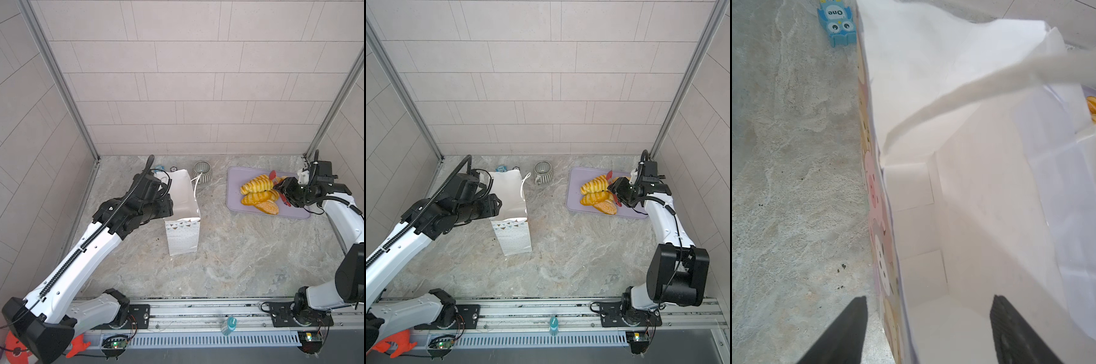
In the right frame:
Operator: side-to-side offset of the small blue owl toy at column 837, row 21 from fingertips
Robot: left 14.8 centimeters
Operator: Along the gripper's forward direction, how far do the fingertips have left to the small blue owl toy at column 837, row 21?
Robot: 36.1 centimeters
